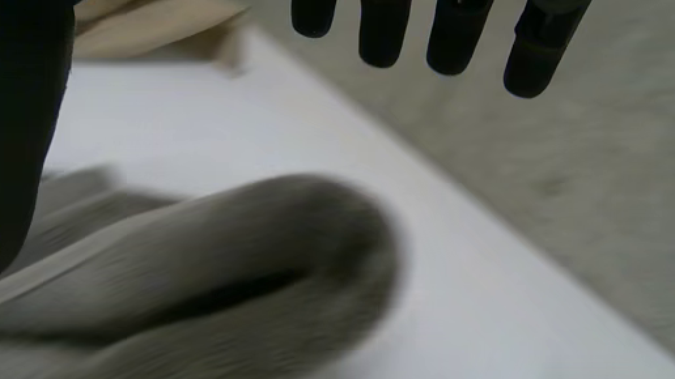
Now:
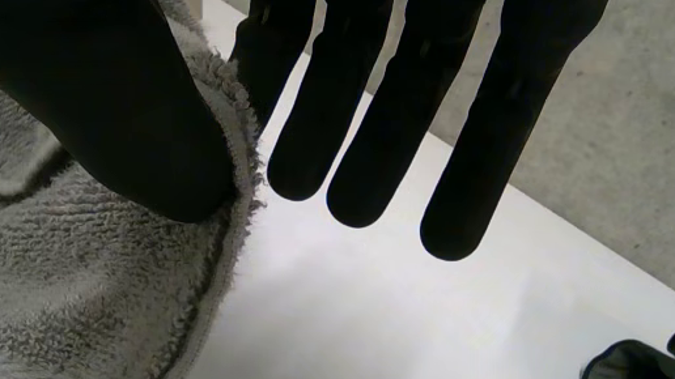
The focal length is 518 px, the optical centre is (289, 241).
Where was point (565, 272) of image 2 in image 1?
[584, 357]
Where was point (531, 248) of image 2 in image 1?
[552, 329]
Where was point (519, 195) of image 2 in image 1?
[545, 263]
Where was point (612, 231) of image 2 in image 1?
[638, 309]
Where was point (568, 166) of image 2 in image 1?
[597, 239]
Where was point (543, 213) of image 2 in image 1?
[568, 284]
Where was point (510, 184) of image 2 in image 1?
[537, 250]
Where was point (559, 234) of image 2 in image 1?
[582, 310]
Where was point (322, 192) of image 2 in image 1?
hidden
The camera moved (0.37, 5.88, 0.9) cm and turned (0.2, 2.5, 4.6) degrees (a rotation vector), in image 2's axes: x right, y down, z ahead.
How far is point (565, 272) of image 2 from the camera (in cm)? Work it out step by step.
In image 1: (584, 357)
Lens distortion: small
Corrected for the turn = (584, 357) rotated by (-0.2, -2.5, -4.6) degrees = (563, 334)
Disparity in y = 334 − 272 = 62 px
Pixels from centre = 334 − 241 = 93 px
Depth = (focal length × move down − pixels from centre × move ahead) ÷ disparity = (518 × 5.88 − 93 × 0.9) ÷ 62 = (3045.84 − 83.7) ÷ 62 = 2962.14 ÷ 62 = 47.8 cm
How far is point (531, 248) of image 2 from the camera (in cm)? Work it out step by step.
In image 1: (552, 329)
Lens distortion: small
Corrected for the turn = (552, 329) rotated by (-0.2, -2.5, -4.6) degrees = (530, 309)
Disparity in y = 309 − 248 = 61 px
Pixels from centre = 309 − 241 = 68 px
Depth = (focal length × move down − pixels from centre × move ahead) ÷ disparity = (518 × 5.88 − 68 × 0.9) ÷ 61 = (3045.84 − 61.2) ÷ 61 = 2984.64 ÷ 61 = 48.9 cm
